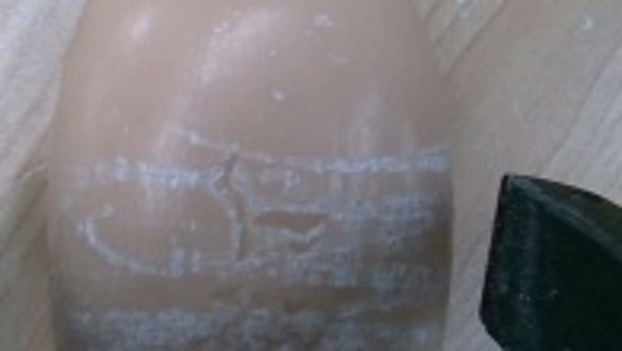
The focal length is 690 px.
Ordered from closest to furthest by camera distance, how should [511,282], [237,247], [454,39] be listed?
1. [237,247]
2. [511,282]
3. [454,39]

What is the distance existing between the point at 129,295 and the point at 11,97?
0.165ft

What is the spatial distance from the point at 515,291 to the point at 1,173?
8.0cm

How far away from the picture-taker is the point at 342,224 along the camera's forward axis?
8.0cm

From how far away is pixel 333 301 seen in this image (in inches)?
3.16

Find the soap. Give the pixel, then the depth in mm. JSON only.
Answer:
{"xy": [250, 228], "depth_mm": 77}

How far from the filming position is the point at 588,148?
0.128m

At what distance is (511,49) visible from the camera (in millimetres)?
123

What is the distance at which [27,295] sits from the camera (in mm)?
110

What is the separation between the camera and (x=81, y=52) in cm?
8.1

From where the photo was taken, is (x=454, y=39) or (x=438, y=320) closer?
(x=438, y=320)

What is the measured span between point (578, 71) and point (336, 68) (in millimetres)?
62

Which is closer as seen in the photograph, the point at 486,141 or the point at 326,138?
the point at 326,138

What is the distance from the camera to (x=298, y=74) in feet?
0.256

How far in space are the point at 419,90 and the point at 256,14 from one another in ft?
0.070

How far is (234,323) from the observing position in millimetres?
78

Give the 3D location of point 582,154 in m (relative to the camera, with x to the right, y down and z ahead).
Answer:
(0.044, -0.003, 0.128)

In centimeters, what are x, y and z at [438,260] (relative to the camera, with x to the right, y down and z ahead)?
(1.5, 1.0, 8.7)
